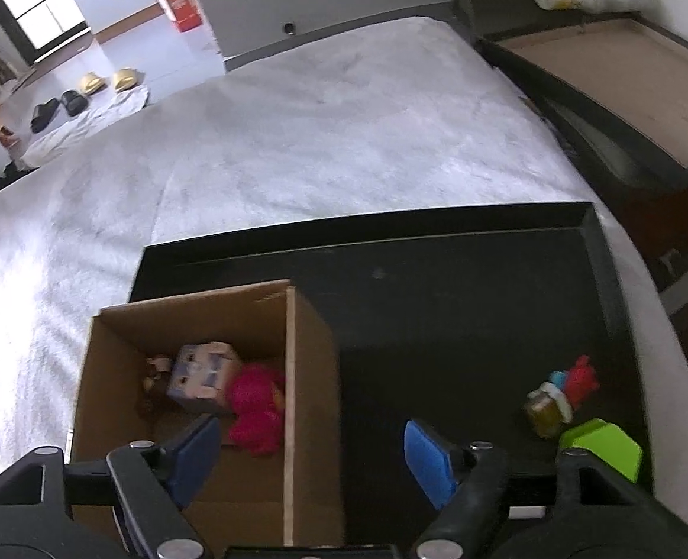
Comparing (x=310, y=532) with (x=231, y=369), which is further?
(x=231, y=369)

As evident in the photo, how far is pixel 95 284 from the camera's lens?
0.415 metres

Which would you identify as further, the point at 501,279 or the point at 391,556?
the point at 501,279

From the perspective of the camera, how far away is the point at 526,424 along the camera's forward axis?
266 millimetres

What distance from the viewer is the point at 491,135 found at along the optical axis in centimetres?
40.8

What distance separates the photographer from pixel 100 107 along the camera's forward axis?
1.509 metres

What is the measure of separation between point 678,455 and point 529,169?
275 mm

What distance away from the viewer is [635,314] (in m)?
0.286

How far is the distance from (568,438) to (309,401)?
16.8 cm

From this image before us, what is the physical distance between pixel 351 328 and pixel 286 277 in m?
0.073

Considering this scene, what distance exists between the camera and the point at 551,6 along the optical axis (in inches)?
21.78

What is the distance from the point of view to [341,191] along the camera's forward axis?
1.356ft

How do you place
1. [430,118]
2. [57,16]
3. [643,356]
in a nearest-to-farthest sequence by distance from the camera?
[643,356]
[430,118]
[57,16]

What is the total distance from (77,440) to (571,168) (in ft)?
1.517

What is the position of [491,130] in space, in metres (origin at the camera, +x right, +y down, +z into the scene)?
(0.150, -0.152, 0.412)

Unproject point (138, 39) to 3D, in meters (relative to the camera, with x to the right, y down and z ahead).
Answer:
(-1.036, -1.285, 1.884)

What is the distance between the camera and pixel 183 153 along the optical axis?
507mm

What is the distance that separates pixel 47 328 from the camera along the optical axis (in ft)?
1.299

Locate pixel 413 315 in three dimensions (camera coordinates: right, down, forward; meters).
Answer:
(0.051, 0.026, 0.323)

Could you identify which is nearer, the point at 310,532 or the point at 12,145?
the point at 310,532

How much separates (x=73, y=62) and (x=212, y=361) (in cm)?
263.9

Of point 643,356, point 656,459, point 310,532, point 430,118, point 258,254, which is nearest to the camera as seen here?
point 310,532

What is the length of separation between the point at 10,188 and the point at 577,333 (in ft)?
2.665
